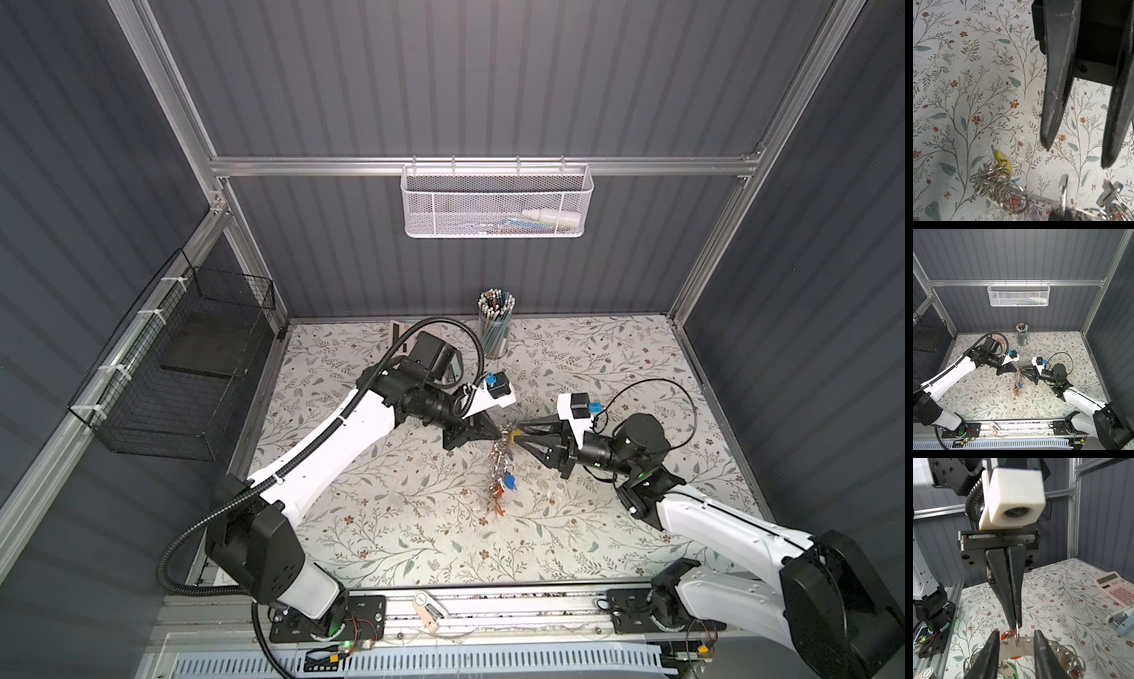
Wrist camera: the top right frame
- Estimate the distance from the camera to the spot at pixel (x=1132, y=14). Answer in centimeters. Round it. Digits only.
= 9
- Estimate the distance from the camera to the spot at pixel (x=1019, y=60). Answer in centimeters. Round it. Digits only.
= 43
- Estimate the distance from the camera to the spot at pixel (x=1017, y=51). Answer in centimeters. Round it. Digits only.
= 44
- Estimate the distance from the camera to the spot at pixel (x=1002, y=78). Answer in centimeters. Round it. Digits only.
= 41
